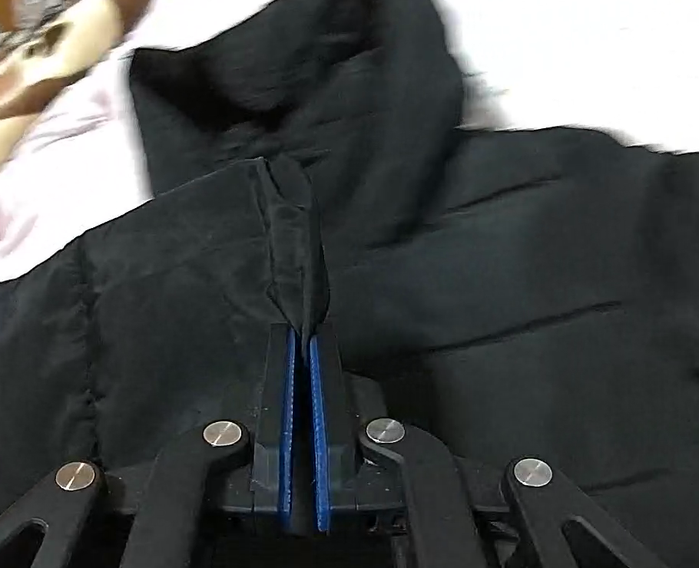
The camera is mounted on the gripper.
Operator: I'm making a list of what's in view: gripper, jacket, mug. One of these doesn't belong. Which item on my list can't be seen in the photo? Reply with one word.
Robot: Mug
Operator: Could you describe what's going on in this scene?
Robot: A gripper with blue-lined jaws is pinching the edge of a black, quilted-looking garment with what looks like a hood or collar. The garment is spread over a pale white and pinkish surface. Something brown and tan is partly visible in the top left corner.
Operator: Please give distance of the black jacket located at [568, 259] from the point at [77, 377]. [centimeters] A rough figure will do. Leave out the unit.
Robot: 23
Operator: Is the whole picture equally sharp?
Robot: No, the gripper is fairly crisp while the background and parts of the fabric look blurry.
